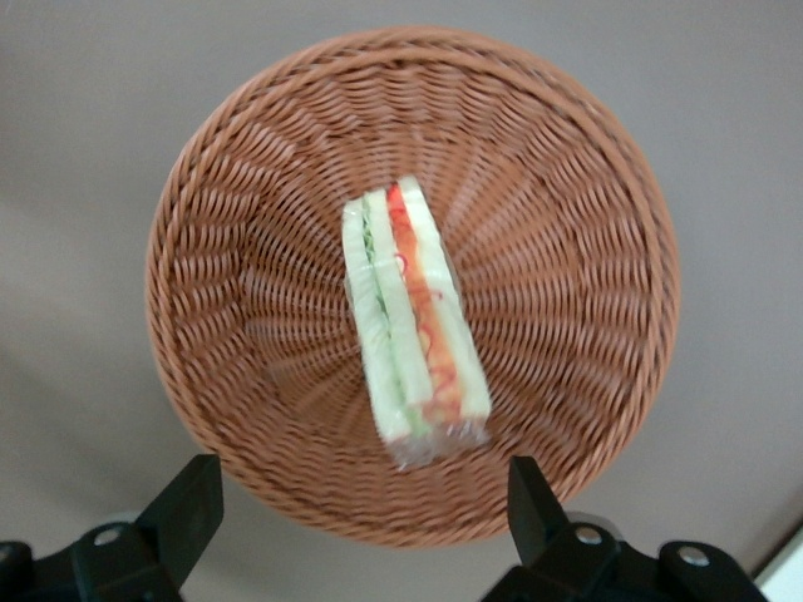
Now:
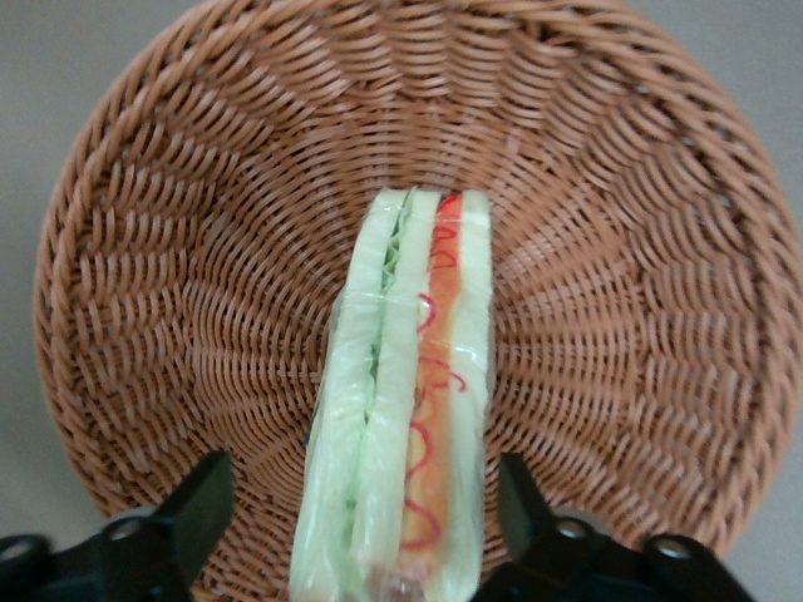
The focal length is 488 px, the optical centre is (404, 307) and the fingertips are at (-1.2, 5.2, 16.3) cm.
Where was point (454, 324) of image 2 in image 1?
[421, 262]
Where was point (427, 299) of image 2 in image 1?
[399, 255]
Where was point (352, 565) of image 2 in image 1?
[410, 409]
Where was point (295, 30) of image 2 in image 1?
[284, 104]
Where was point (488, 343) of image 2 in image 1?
[447, 264]
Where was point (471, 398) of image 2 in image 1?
[447, 300]
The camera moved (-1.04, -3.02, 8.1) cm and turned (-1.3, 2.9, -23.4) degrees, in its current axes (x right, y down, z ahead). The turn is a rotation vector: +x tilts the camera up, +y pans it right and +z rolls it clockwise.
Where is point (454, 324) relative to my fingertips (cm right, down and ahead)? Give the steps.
Same point in image 1: (421, 262)
Lens distortion: small
Without the rotation = (421, 262) rotated by (1.3, -2.9, 23.4) degrees = (416, 257)
Shift in y = 257 - 324 = -67 px
Pixels from centre = 257 - 307 = -50 px
Depth = (focal length * move down - pixels from centre * move ahead) / shift = (488 * (-3.02) - (-50) * 8.1) / (-67) = (-1473.76 - (-405)) / (-67) = -1068.76 / (-67) = 16.0 cm
Right of the camera = (x - centre x) * depth / focal length = (454 - 404) * 16.0 / 488 = 1.6 cm
Down from the camera = (y - centre y) * depth / focal length = (324 - 307) * 16.0 / 488 = 0.6 cm
From the fingertips = (right, down, depth) - fingertips = (1.6, 0.6, 16.0) - (-1.2, 5.2, 16.3) = (2.8, -4.6, -0.3) cm
Between the fingers? no
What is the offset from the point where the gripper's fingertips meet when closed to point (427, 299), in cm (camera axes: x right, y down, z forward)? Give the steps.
Same point in image 1: (399, 255)
Lens distortion: small
Without the rotation = (399, 255) rotated by (1.3, -2.9, 23.4) degrees = (398, 241)
Shift in y = 241 - 299 = -58 px
Pixels from centre = 241 - 307 = -66 px
Depth = (focal length * move down - pixels from centre * move ahead) / shift = (488 * (-3.02) - (-66) * 8.1) / (-58) = (-1473.76 - (-534.6)) / (-58) = -939.16 / (-58) = 16.2 cm
Right of the camera = (x - centre x) * depth / focal length = (427 - 404) * 16.2 / 488 = 0.8 cm
Down from the camera = (y - centre y) * depth / focal length = (299 - 307) * 16.2 / 488 = -0.3 cm
From the fingertips = (right, down, depth) - fingertips = (0.8, -0.3, 16.2) - (-1.2, 5.2, 16.3) = (2.0, -5.5, -0.1) cm
Between the fingers? no
